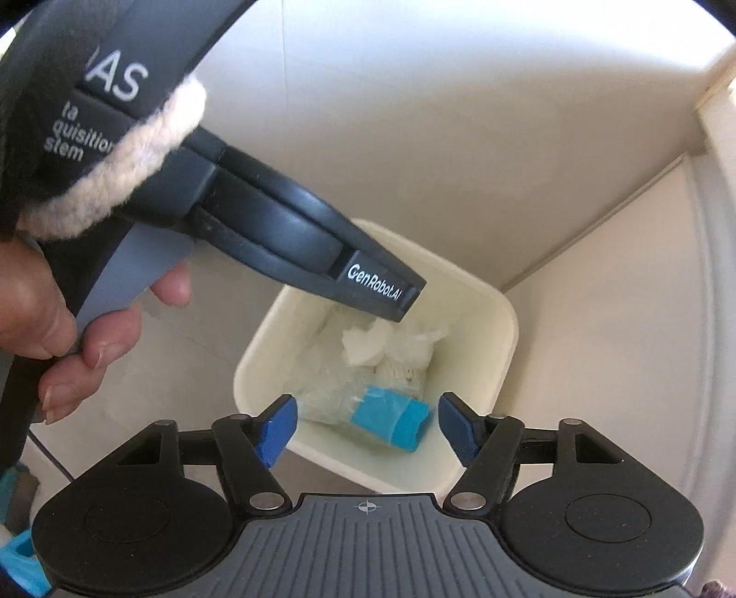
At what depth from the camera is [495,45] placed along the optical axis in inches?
6.75

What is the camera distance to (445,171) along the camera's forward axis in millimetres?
310

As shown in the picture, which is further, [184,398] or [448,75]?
[184,398]

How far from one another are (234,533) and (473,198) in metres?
0.344

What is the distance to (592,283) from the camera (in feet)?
0.831

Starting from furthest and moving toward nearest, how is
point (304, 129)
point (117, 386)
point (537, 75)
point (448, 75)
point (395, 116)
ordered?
point (117, 386), point (304, 129), point (395, 116), point (448, 75), point (537, 75)

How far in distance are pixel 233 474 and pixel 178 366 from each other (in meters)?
0.731

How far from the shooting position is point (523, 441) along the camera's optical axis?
0.262 ft

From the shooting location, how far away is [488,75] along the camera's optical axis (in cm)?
19.7

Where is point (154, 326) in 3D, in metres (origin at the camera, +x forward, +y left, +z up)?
(0.686, 0.496, -0.024)

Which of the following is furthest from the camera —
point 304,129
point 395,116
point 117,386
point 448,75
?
point 117,386

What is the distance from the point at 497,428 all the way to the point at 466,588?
0.056 meters

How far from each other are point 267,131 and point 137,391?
24.94 inches

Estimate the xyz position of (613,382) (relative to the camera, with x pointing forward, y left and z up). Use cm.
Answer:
(18.7, -16.5, -4.5)

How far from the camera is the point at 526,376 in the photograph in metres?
0.302

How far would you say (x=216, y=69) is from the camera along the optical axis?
27.8cm

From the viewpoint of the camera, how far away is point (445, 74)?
212 mm

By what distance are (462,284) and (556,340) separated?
0.104 m

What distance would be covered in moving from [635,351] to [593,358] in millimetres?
44

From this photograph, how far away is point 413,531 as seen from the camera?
48 mm

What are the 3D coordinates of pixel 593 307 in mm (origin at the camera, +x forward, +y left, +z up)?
(241, -186, 7)

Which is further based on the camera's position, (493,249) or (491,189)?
(493,249)

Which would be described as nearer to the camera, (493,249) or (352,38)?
(352,38)
